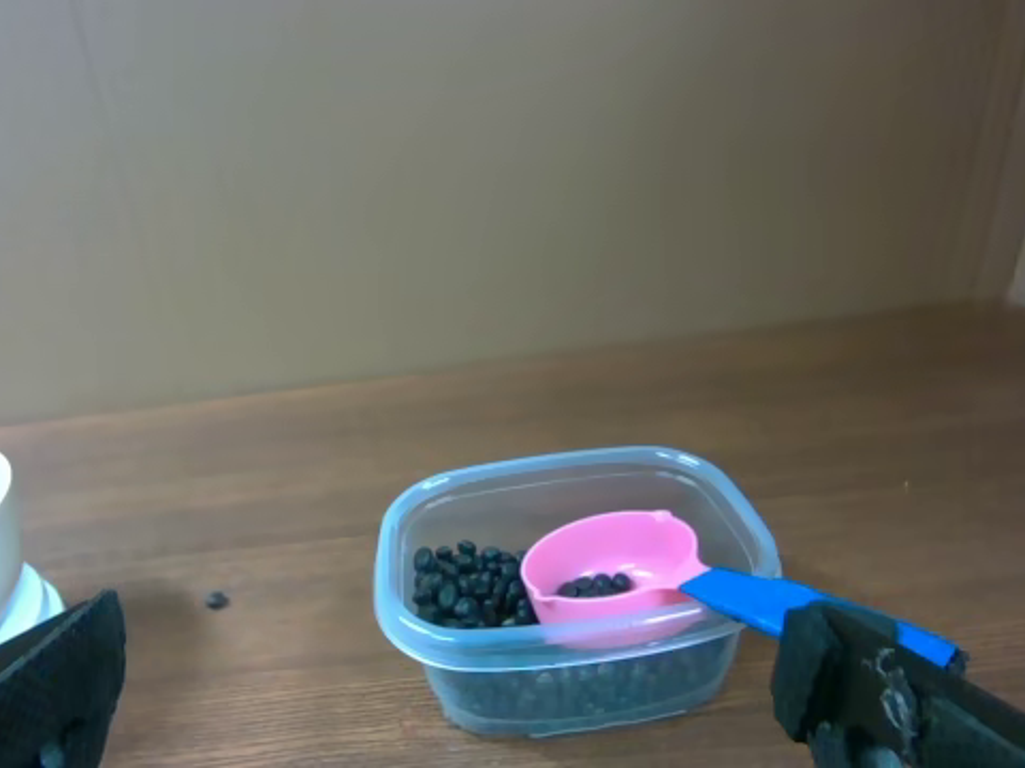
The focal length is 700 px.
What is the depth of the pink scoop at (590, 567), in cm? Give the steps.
True size ≈ 7.7 cm
Edges: (522, 579), (697, 550)
Apparent size = √((697 − 522)² + (579 − 550)²) = 177 px
Distance from the camera = focal length × true size / apparent size = 700 × 7.7 / 177 = 30.5 cm
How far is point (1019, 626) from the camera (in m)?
0.307
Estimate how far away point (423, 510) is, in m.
0.330
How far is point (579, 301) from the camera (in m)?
0.621
